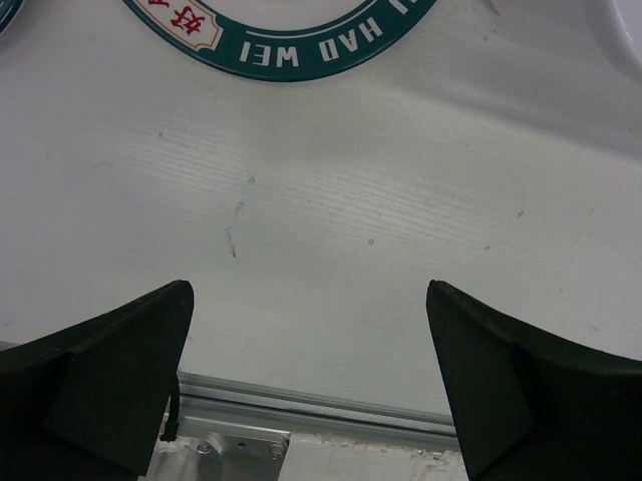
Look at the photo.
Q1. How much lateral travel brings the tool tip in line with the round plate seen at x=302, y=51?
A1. The lateral offset of the round plate seen at x=302, y=51 from the gripper fingertips is 6 millimeters to the left.

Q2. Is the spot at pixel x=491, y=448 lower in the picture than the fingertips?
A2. Yes.

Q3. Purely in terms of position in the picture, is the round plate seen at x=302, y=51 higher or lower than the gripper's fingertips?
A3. The round plate seen at x=302, y=51 is higher in the picture.

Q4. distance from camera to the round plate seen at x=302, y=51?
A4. The round plate seen at x=302, y=51 appears at a camera distance of 211 millimeters.

